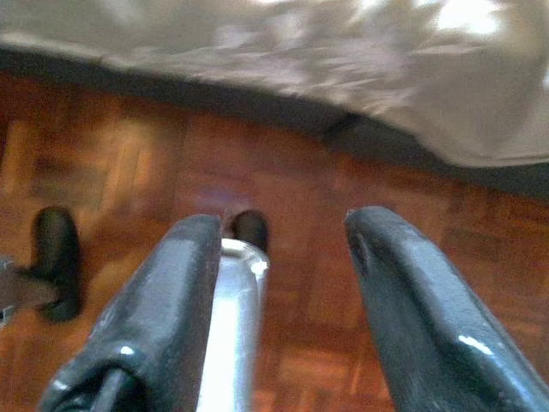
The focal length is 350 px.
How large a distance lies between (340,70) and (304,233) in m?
0.41

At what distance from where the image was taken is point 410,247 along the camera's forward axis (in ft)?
0.23

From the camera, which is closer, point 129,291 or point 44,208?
point 129,291

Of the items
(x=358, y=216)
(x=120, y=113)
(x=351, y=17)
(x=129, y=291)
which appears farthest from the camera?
(x=120, y=113)

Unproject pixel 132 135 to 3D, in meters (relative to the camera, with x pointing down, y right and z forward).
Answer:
(-0.130, -0.263, 0.648)

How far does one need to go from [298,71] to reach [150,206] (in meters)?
0.45

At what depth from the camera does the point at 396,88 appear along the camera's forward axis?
1.005 ft

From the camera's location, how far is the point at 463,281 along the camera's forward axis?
0.06 metres

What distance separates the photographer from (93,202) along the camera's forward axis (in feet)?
2.15

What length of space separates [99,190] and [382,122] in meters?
0.53

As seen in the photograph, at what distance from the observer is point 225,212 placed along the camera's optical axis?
66.2cm

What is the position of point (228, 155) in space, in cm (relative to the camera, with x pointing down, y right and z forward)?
(-9.1, -8.1, 65.4)

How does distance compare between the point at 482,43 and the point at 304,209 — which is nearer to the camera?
the point at 482,43

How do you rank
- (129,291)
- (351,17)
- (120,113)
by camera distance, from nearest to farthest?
(129,291) → (351,17) → (120,113)

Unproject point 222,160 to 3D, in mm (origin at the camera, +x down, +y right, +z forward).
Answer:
(-83, -92, 654)

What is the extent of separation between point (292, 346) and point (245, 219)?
279mm

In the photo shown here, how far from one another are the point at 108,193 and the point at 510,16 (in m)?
0.65

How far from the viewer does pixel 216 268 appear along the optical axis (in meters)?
0.09

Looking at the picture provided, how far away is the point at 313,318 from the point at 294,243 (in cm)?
15.9

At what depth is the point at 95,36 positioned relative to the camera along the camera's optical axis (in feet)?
0.95

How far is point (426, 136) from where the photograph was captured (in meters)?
0.37

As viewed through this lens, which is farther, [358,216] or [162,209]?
[162,209]

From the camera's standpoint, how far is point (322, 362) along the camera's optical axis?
0.69 metres
